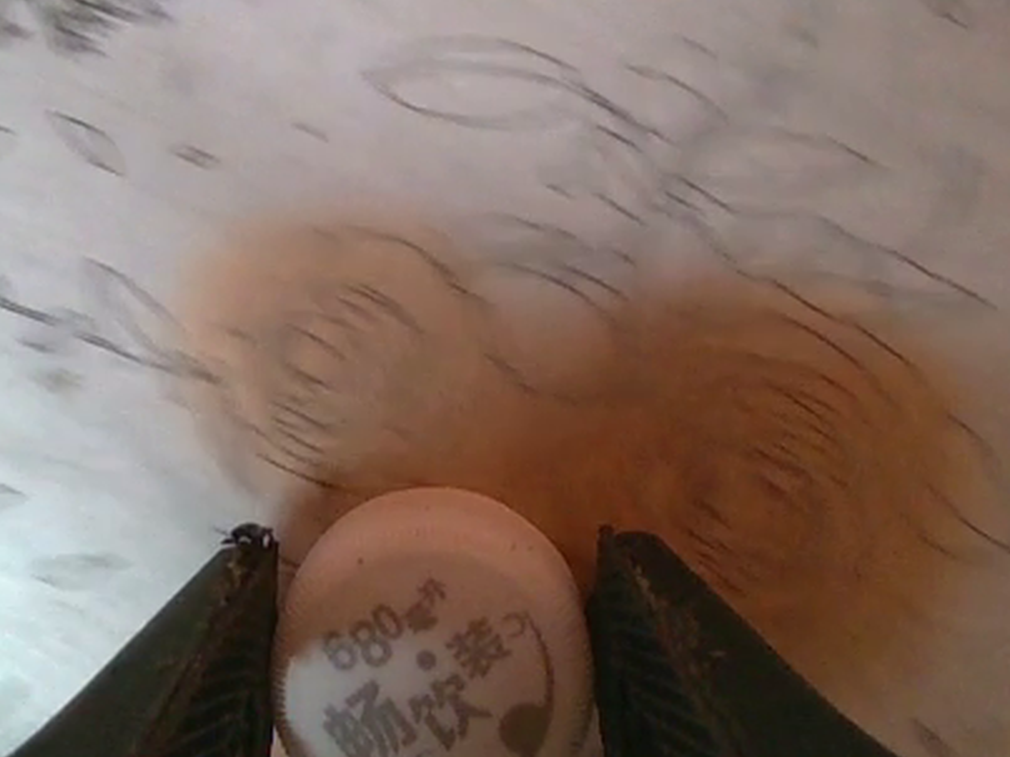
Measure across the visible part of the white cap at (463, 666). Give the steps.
Real size ≈ 2.8 cm
Edges: (276, 666), (590, 666)
Apparent size = 590 - 276 = 314 px
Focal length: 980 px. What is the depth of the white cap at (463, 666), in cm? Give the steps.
Distance from the camera = focal length × real size / apparent size = 980 × 2.8 / 314 = 8.7 cm
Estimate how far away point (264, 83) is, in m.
0.098
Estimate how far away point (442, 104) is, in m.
0.097
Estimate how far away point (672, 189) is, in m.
0.096
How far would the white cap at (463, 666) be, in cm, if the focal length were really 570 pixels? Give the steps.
Distance from the camera = focal length × real size / apparent size = 570 × 2.8 / 314 = 5.1 cm
